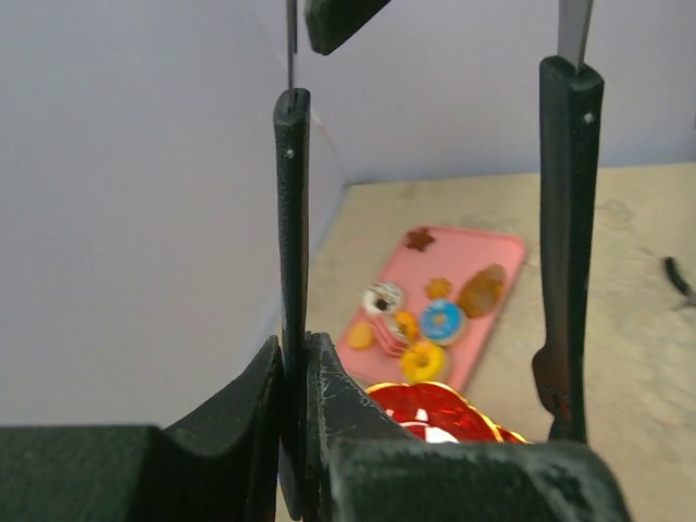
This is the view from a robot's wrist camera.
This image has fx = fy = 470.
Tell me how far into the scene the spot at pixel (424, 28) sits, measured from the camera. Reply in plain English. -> Judging by eye, the spot at pixel (424, 28) is 75.5 cm from the camera.
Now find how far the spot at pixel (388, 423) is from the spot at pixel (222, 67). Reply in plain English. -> Between the spot at pixel (222, 67) and the spot at pixel (388, 423), the distance is 83.8 cm.
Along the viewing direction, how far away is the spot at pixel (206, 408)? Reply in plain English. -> The camera is separated from the spot at pixel (206, 408) by 8.6 cm.
